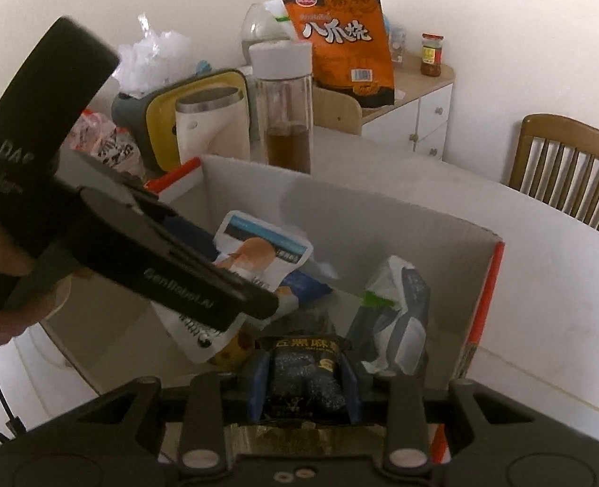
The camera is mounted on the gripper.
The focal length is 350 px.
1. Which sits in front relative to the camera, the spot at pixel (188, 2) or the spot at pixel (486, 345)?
the spot at pixel (486, 345)
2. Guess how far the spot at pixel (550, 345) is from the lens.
25.8 centimetres
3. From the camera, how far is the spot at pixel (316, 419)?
10.5 centimetres
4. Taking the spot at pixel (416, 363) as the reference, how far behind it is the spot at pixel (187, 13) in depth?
38.0 centimetres
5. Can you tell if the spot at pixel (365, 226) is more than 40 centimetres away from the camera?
no
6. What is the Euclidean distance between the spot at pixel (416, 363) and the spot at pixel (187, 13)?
70.0 centimetres
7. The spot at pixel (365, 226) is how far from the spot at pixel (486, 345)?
15.1 centimetres
